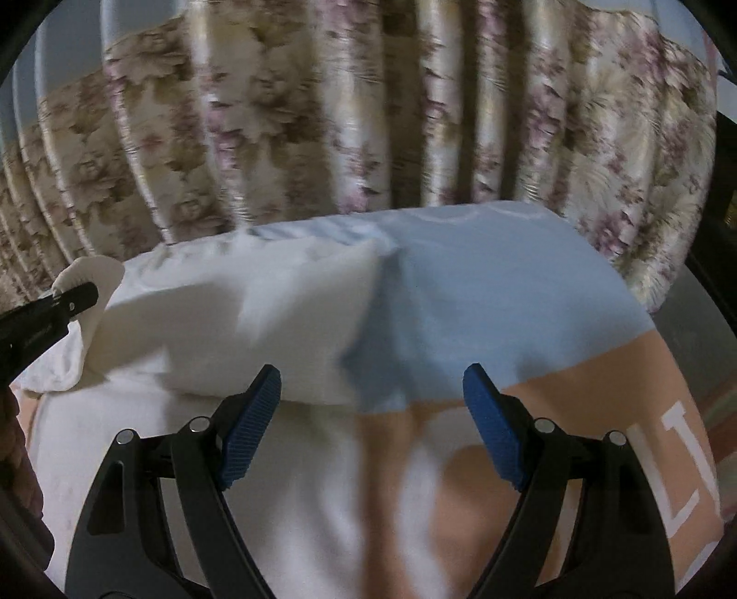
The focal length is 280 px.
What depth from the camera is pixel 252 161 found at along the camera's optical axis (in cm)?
39.5

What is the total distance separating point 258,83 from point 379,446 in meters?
0.496

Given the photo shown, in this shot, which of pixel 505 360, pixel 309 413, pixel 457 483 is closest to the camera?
pixel 457 483

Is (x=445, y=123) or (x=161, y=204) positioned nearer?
(x=445, y=123)

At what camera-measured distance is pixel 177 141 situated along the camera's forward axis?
409 mm

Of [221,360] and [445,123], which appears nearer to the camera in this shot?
[221,360]

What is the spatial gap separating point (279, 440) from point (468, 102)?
49.8 cm

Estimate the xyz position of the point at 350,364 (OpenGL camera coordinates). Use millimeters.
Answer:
(-12, -46, -185)

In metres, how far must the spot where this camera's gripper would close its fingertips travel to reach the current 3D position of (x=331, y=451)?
0.052

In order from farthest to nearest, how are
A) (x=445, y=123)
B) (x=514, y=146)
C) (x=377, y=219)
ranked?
(x=514, y=146) > (x=445, y=123) > (x=377, y=219)

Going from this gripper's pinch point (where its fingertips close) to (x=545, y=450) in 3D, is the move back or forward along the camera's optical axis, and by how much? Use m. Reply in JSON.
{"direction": "back", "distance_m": 0.072}

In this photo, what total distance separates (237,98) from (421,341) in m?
0.417

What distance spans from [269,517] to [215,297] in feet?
0.641

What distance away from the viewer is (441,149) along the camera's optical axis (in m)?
0.405

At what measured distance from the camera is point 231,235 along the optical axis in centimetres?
32.1

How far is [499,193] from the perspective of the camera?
1.538 feet

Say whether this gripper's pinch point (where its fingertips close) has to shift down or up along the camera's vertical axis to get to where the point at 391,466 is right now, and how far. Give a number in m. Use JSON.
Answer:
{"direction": "down", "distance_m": 0.057}

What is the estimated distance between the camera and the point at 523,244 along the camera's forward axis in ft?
0.871

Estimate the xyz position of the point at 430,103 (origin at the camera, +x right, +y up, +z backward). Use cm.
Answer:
(9.7, 29.7, -36.4)

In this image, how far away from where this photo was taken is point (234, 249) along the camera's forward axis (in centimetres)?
29.1

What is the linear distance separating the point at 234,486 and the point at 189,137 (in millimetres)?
595

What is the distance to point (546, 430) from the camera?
0.065 metres

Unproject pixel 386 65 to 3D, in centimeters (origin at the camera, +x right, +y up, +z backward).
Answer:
(2.7, 35.9, -33.8)

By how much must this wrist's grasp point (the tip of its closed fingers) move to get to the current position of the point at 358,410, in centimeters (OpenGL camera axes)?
(-0.7, -3.2, -3.0)

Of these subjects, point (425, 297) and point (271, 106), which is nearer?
point (425, 297)

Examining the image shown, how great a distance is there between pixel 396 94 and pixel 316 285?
375mm

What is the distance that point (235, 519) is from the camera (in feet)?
0.355
